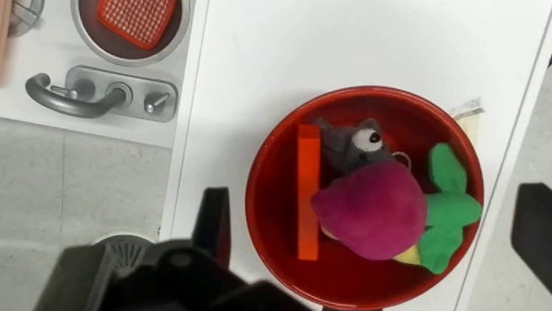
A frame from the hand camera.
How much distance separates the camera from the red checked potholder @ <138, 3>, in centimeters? 75.2 centimeters, roughly.
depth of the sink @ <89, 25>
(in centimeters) 74.9 centimeters.
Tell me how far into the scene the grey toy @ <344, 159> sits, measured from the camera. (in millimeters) Looks like 354 millimeters.
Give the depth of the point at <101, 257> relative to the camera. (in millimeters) Maybe 114 millimeters.
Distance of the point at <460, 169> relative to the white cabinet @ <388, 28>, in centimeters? About 11.1 centimeters apart.
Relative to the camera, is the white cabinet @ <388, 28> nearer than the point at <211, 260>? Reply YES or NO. NO
